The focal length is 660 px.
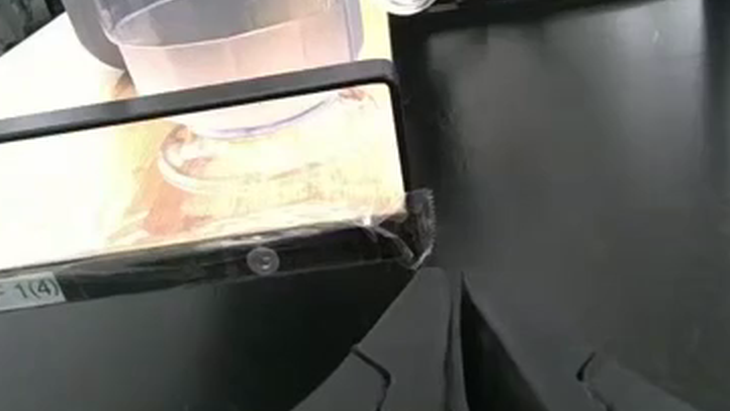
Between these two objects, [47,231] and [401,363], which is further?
[47,231]

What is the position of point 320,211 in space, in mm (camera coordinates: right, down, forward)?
(-10, 1, 156)

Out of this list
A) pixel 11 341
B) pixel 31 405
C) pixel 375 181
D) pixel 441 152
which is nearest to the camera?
pixel 375 181

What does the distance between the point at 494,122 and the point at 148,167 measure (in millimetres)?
349

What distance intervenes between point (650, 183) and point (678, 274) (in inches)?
3.45

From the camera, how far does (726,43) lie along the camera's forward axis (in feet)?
1.779

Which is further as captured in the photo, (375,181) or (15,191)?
(15,191)

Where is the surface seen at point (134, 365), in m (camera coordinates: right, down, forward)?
(-0.119, 0.083, 0.347)

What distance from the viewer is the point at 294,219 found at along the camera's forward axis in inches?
6.08

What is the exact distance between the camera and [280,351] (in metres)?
0.335

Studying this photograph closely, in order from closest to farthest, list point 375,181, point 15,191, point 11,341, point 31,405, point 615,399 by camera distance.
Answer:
point 615,399 → point 375,181 → point 15,191 → point 31,405 → point 11,341

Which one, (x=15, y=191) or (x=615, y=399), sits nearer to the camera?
(x=615, y=399)

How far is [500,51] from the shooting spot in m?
0.623

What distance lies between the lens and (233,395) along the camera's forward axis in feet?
1.034

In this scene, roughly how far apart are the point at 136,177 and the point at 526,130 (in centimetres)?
34.8

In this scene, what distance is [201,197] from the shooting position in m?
0.173

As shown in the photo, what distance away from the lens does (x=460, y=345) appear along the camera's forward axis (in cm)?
9.6

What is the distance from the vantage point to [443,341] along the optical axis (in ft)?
0.257

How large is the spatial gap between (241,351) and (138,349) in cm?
6.1

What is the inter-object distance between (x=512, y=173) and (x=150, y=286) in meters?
0.316

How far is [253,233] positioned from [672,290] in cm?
24.1

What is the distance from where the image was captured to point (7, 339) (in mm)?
387

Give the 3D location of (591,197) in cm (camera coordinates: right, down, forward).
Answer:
(13.8, -0.5, 39.3)
